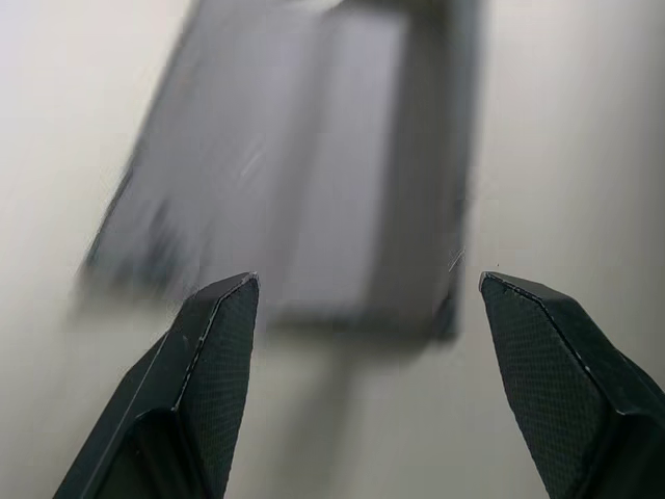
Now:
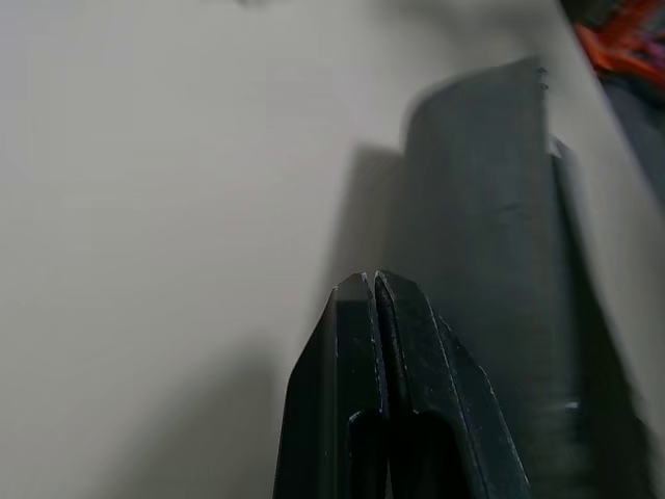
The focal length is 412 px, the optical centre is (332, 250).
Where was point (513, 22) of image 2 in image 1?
out of view
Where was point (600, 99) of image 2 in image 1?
out of view
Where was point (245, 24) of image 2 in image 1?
out of view
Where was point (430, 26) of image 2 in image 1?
out of view
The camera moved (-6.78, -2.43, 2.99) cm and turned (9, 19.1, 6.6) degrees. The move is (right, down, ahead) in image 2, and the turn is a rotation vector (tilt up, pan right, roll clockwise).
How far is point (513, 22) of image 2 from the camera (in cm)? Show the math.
Match in image 1: out of view, so can't triangulate
Depth ≈ 25.7 cm
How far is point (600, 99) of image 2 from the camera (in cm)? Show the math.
Match in image 1: out of view, so can't triangulate
Depth ≈ 24.2 cm
